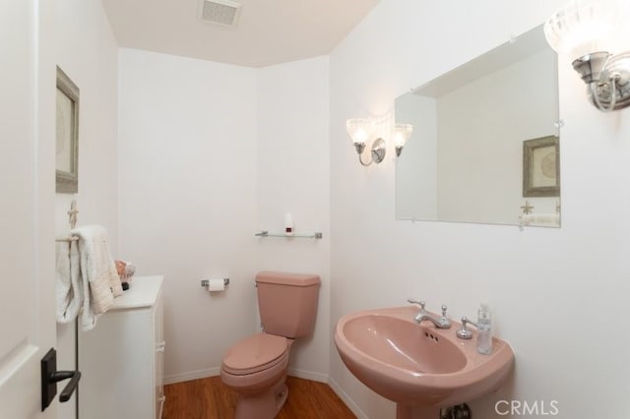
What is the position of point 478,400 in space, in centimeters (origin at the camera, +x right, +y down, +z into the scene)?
(62, 72, 121)

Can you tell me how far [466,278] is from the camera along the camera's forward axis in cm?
128

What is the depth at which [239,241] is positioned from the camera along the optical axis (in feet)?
8.56

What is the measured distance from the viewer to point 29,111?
2.12ft

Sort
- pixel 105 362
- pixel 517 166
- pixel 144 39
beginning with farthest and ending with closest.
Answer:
pixel 144 39 → pixel 105 362 → pixel 517 166

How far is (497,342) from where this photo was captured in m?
1.12

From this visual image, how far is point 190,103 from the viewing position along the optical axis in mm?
2490

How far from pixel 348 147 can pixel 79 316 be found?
5.63 feet

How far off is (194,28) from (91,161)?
1.09 m

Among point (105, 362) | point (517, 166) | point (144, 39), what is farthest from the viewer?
point (144, 39)

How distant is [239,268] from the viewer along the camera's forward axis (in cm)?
261

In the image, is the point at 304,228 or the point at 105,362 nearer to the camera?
the point at 105,362

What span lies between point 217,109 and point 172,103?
323mm

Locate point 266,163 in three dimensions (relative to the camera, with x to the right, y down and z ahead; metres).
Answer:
(-0.40, -0.37, 2.63)

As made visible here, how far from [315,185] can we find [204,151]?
35.9 inches

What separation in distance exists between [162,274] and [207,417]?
39.9 inches

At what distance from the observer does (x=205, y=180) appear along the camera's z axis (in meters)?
2.52

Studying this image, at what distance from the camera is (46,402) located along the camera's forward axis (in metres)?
0.67

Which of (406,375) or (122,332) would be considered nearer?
(406,375)

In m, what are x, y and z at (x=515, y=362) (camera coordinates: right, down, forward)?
(0.68, 0.52, 1.08)

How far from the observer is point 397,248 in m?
1.70

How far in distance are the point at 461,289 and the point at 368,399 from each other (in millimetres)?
1056

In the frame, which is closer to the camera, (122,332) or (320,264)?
(122,332)
